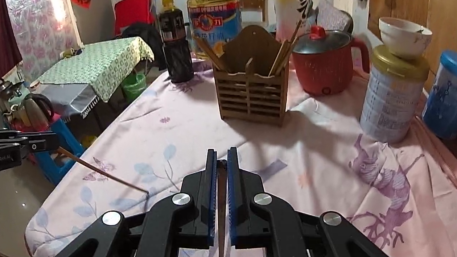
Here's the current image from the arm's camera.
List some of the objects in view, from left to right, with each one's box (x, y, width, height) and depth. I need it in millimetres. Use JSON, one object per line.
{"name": "wooden utensil holder", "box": [214, 65, 75, 61], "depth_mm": 454}
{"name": "red electric pot", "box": [292, 26, 78, 70], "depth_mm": 466}
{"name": "milk powder can", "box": [361, 45, 68, 98], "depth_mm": 314}
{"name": "white bowl", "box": [379, 17, 53, 42], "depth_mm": 280}

